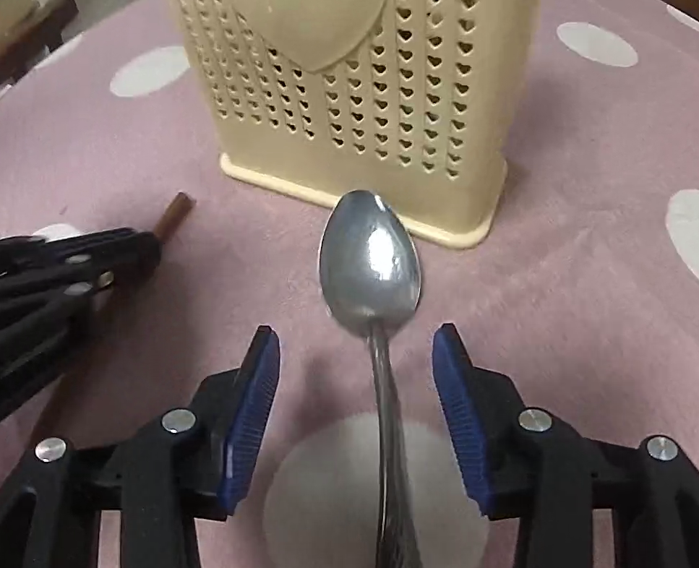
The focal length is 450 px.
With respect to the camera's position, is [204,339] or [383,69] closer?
[383,69]

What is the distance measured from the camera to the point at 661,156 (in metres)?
0.198

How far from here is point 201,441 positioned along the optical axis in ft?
0.268

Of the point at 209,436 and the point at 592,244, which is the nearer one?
the point at 209,436

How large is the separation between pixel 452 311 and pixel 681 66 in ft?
0.996

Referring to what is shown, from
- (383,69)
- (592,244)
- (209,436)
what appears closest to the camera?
(209,436)

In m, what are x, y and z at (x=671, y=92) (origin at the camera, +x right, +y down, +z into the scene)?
(0.231, -0.127, 0.232)

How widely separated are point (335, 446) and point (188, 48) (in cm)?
15.8

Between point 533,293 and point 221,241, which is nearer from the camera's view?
point 533,293

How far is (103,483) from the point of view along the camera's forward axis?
0.225 feet

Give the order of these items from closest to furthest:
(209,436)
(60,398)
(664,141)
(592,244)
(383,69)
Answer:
(209,436) → (383,69) → (60,398) → (592,244) → (664,141)

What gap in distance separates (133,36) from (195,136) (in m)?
0.203

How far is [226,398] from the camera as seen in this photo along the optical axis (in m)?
0.093

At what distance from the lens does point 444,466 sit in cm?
13.3

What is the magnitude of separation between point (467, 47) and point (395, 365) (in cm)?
10.5

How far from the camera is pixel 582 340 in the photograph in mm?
151

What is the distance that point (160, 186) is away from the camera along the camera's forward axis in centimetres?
21.1

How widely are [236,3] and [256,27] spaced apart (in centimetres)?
1.1

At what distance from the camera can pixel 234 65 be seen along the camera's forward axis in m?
0.149

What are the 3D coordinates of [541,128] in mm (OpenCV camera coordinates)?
(104, -82, 215)

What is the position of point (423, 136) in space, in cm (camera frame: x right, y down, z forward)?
(2.5, -4.9, 14.0)

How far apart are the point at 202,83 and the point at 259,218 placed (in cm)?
6.5

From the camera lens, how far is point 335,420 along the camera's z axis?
0.474ft
